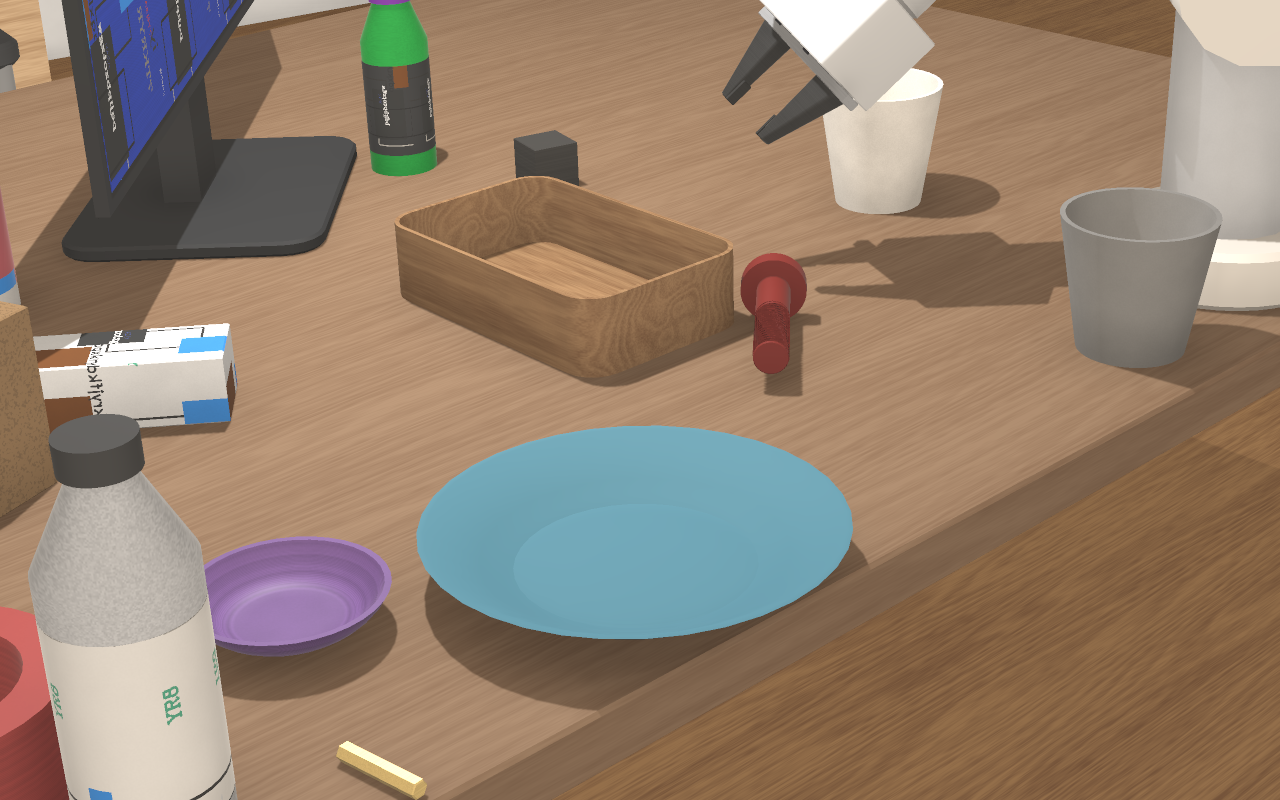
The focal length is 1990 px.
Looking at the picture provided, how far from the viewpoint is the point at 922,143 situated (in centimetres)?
128.6

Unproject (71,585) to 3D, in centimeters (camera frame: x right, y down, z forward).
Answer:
(-19.0, 6.2, 66.5)

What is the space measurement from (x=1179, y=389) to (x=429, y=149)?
0.586 metres

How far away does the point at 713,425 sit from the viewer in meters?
1.029

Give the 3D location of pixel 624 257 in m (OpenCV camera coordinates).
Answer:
(-0.009, -0.087, 1.215)

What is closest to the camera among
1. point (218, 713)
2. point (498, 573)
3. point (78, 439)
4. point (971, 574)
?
point (78, 439)

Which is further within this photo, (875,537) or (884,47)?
(884,47)

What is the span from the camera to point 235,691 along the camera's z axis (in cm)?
81.9

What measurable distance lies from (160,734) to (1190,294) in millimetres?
614

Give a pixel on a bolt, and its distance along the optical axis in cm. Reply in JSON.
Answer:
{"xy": [773, 306], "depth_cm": 109.6}

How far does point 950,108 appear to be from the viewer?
1504 millimetres

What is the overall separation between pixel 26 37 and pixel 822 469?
295.9 cm

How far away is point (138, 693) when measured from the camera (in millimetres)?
681

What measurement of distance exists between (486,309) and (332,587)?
0.288 m

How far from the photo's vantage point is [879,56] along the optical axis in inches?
44.61

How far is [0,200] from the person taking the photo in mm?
1174

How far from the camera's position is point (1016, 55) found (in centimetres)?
162.8

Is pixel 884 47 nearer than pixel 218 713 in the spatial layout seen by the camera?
No

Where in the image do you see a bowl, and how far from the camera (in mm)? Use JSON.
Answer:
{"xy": [293, 594], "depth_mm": 880}
